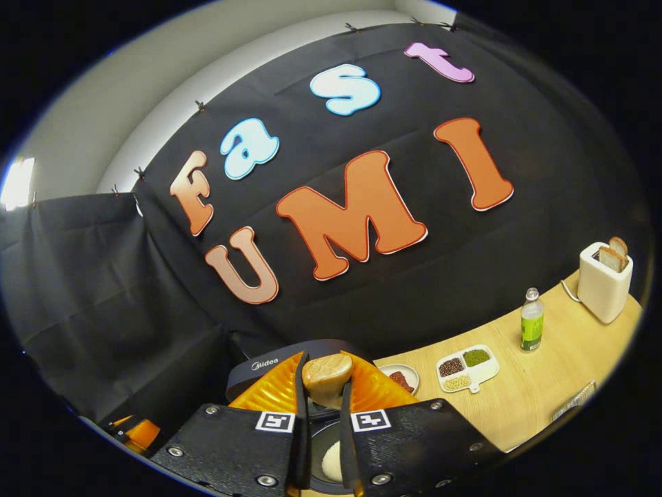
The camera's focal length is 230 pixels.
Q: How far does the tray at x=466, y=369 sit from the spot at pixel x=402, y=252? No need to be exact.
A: 43cm.
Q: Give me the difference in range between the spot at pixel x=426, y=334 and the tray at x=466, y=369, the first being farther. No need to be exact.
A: 24cm.
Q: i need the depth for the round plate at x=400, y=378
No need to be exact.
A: 52cm.
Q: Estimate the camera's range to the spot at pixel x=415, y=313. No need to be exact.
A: 66cm.
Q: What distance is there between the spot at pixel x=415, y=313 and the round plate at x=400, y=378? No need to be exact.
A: 24cm.
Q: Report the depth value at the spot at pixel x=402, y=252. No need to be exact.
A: 62cm.
